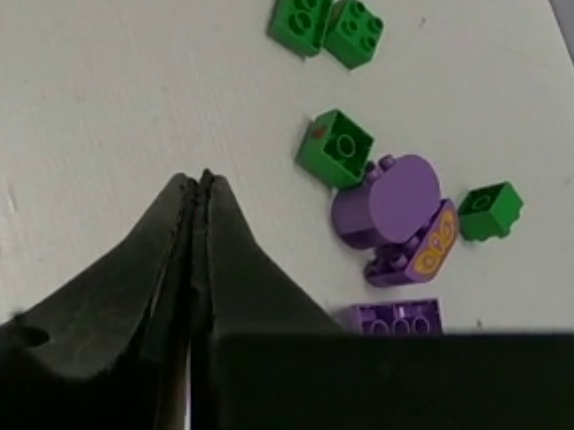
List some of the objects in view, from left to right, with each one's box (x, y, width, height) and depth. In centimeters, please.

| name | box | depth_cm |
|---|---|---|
| green toy block | [297, 109, 76, 80] | 44.5 |
| purple toy block | [331, 155, 111, 94] | 44.4 |
| purple toy block | [365, 199, 93, 88] | 44.3 |
| green toy block | [458, 183, 66, 58] | 49.1 |

